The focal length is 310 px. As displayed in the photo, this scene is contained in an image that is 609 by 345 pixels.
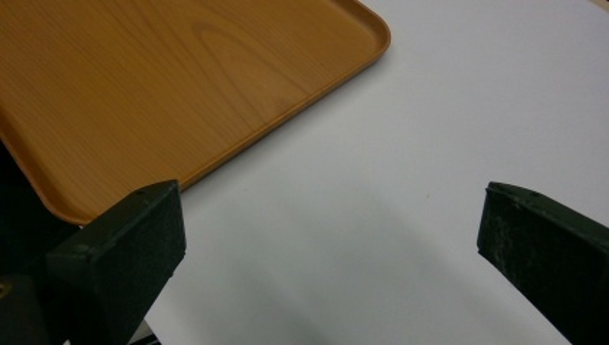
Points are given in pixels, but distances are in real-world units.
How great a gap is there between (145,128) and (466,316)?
21.5cm

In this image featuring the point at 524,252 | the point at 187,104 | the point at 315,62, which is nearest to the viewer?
the point at 524,252

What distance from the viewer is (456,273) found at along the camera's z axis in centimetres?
17.8

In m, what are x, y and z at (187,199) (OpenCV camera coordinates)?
(-0.067, 0.015, 0.179)

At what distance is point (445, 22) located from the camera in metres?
0.294

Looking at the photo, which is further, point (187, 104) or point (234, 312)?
point (187, 104)

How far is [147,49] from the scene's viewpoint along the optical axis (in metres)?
0.225

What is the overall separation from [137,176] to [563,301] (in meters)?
0.191

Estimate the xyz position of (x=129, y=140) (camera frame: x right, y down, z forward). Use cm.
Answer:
(-10.6, -1.9, 18.9)

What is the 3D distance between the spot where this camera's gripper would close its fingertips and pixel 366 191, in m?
0.089

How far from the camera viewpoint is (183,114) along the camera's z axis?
0.203m

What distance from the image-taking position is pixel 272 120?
209 mm

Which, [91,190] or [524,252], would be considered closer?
[524,252]

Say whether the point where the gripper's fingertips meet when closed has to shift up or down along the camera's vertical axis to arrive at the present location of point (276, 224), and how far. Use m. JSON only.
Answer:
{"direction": "down", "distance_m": 0.023}

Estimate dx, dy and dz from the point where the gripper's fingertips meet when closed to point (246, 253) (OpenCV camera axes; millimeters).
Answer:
(-40, 37, 55)

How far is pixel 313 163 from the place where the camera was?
0.200m

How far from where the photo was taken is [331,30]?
0.261m

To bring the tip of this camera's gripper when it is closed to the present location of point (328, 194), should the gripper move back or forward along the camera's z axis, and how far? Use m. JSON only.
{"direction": "forward", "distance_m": 0.079}

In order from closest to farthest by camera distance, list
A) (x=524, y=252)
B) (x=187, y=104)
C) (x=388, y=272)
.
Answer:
(x=524, y=252)
(x=388, y=272)
(x=187, y=104)

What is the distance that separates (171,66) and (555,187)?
11.13 inches

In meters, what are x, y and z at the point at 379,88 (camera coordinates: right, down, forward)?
(0.058, -0.064, 0.240)

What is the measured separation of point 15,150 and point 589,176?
0.371m

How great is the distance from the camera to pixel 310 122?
21.6 centimetres

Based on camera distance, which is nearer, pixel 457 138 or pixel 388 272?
pixel 388 272

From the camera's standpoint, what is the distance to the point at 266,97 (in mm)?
218

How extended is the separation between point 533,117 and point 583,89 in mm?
72
